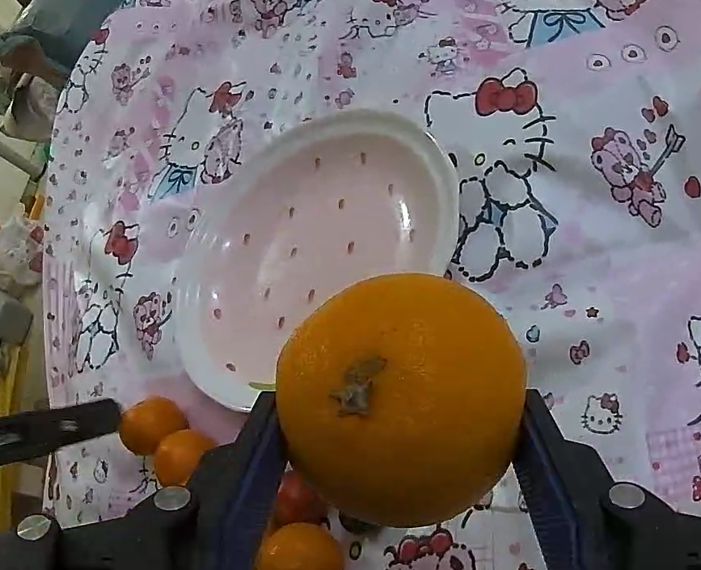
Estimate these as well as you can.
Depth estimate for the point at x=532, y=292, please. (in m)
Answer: Estimated at 0.219m.
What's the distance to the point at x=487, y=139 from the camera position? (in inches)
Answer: Somewhere near 10.3in.
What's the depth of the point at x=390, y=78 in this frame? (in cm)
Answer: Roughly 33.2cm.
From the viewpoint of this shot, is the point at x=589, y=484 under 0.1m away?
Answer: Yes.
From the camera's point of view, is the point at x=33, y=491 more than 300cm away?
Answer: No.
